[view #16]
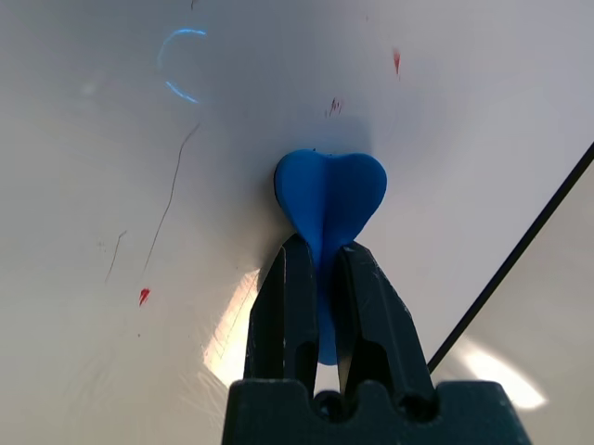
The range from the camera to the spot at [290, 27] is 10.9 cm.
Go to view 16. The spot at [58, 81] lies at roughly 10.5 cm from the camera.
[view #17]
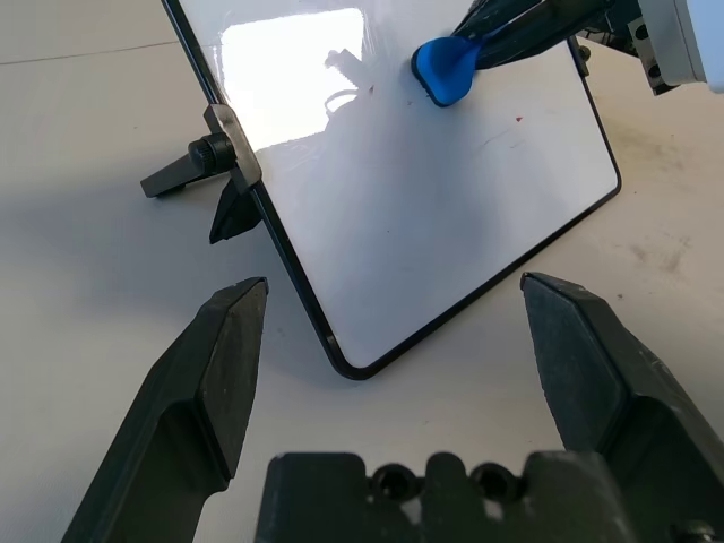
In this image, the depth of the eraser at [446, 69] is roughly 14.6 cm.
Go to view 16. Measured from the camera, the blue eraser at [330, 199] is 11.4 cm away.
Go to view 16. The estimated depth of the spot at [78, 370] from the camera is 14.1 cm.
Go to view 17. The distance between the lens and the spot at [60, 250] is 14.9 cm.
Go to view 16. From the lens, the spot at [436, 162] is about 13.2 cm away.
